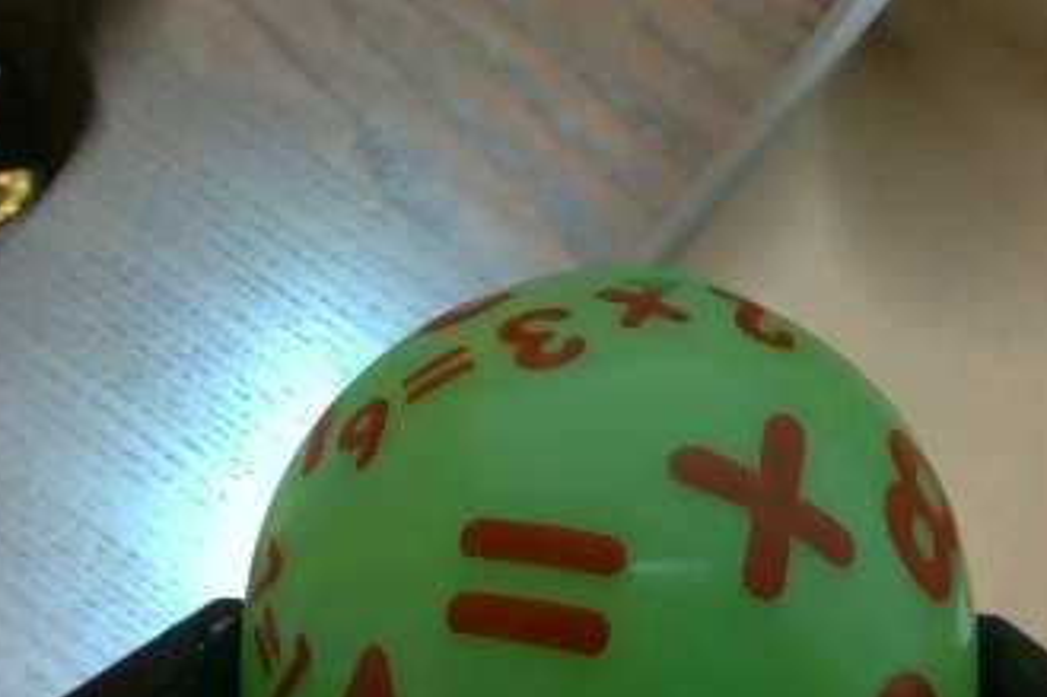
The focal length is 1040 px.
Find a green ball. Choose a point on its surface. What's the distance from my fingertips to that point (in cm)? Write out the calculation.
Where the fingertips would meet: pixel (599, 690), depth ≈ 9.5 cm
Green ball: pixel (615, 638), depth ≈ 6.7 cm
Forward = object depth - fingertip depth = 6.7 - 9.5 = -2.8 cm
Right of the fingertips ≈ 0.1 cm
Down from the fingertips ≈ -1.3 cm
Straight-line distance = sqrt(forward^2 + right^2 + down^2) = sqrt((-2.8)^2 + 0.1^2 + (-1.3)^2) = 3.1 cm
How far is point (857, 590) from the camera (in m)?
0.07
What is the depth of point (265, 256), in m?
0.23
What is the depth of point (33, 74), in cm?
23.3
